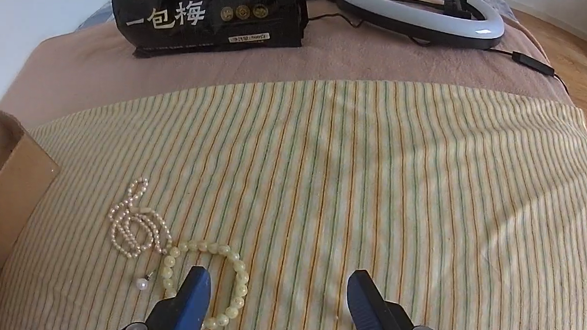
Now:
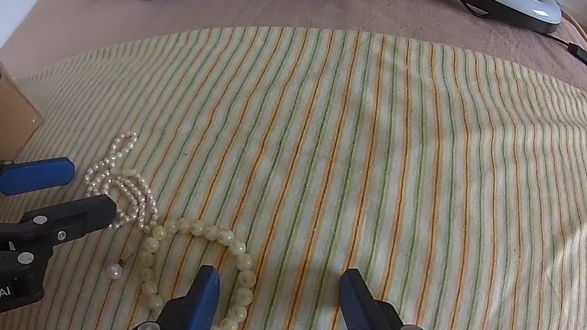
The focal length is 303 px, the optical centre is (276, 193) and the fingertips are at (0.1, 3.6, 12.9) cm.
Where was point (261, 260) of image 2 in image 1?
[251, 263]
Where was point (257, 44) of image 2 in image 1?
[235, 99]
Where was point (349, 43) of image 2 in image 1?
[307, 92]
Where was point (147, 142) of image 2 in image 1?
[157, 185]
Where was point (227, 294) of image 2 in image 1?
[228, 290]
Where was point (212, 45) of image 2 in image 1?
[199, 103]
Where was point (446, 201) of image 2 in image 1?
[386, 209]
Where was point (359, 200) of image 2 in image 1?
[318, 214]
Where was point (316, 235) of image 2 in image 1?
[288, 242]
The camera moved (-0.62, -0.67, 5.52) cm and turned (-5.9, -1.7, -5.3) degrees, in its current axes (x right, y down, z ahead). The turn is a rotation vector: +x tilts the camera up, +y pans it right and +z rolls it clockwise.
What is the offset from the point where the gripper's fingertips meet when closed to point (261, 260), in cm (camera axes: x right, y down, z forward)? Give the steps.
Same point in image 1: (251, 263)
Lens distortion: small
Without the rotation = (251, 263) rotated by (5.9, 1.7, 5.3) degrees = (256, 229)
Disparity in y = 229 - 260 = -31 px
Pixels from centre = 229 - 193 = 36 px
Depth = (focal length * move down - pixels from centre * move ahead) / disparity = (303 * (-0.67) - 36 * 5.52) / (-31) = (-203.01 - 198.72) / (-31) = -401.73 / (-31) = 13.0 cm
Right of the camera = (x - centre x) * depth / focal length = (261 - 276) * 13.0 / 303 = -0.6 cm
Down from the camera = (y - centre y) * depth / focal length = (260 - 193) * 13.0 / 303 = 2.9 cm
Offset = (right, down, depth) - fingertips = (-0.6, 2.9, 13.0) - (0.1, 3.6, 12.9) = (-0.7, -0.7, 0.1) cm
Between the fingers? yes
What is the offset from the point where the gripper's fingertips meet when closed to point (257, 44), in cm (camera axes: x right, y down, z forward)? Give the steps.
Same point in image 1: (235, 99)
Lens distortion: too large to triangulate
Depth ≈ 20.2 cm
Right of the camera ≈ -1.4 cm
Down from the camera ≈ -11.0 cm
Offset = (right, down, depth) - fingertips = (-1.4, -11.0, 20.2) - (0.1, 3.6, 12.9) = (-1.5, -14.6, 7.3) cm
Between the fingers? no
